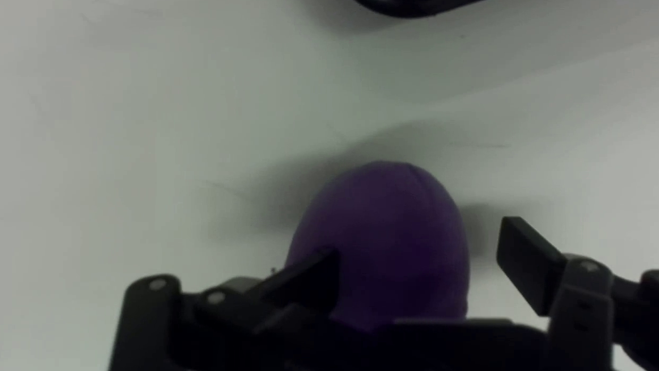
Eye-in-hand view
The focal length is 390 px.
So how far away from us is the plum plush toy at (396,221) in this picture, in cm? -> About 13.9 cm.
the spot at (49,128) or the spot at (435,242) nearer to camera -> The spot at (435,242), I think.
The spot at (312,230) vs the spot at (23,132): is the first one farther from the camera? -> Nope.
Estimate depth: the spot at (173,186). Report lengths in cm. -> The spot at (173,186) sits about 18.8 cm away.
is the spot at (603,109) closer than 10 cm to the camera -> Nope.
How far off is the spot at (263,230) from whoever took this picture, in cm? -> Depth: 18.6 cm.
